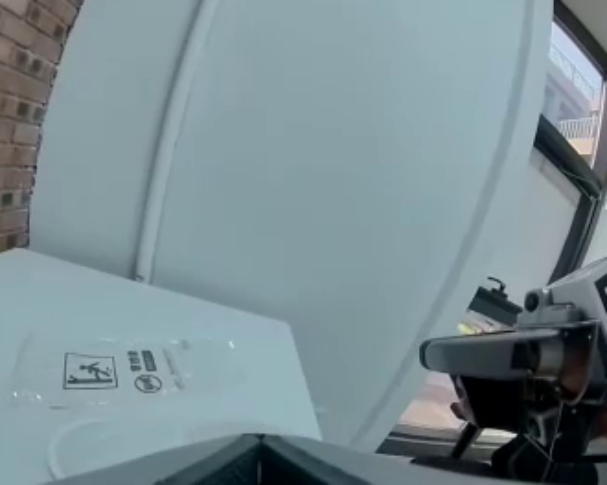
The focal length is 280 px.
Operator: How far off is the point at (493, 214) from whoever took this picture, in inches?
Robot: 32.1 in.
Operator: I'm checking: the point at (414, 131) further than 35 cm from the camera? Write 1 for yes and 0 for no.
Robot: 1
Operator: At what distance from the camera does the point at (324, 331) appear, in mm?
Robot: 825 mm.
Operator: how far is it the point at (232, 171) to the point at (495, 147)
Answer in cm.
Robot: 80.3 cm.
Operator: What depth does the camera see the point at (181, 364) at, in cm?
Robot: 39.4 cm.
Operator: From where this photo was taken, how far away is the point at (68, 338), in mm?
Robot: 331 mm.
